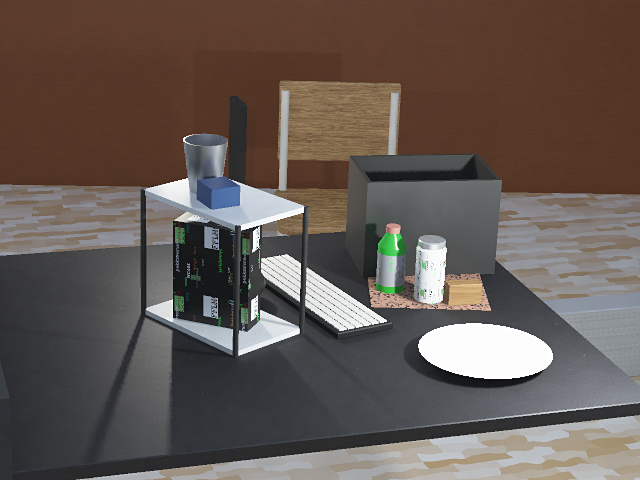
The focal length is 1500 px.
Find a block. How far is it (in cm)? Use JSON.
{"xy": [463, 292], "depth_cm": 316.3}
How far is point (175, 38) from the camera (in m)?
6.525
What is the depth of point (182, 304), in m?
3.011
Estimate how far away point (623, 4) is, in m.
6.600
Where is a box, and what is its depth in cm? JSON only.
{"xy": [215, 272], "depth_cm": 296.0}
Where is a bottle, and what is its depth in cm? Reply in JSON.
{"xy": [391, 261], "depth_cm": 319.4}
